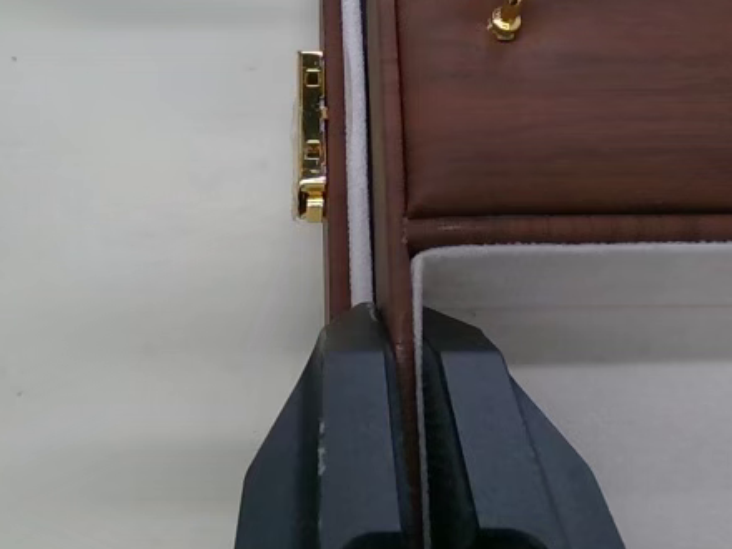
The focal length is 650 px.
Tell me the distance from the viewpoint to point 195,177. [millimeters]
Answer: Roughly 172 millimeters.
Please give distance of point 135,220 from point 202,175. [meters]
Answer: Roughly 0.021 meters.
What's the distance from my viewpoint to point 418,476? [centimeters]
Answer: Roughly 7.1 centimeters.
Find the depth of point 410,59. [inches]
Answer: Roughly 3.8 inches.
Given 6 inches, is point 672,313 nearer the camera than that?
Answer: Yes.
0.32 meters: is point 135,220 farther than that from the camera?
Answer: No.
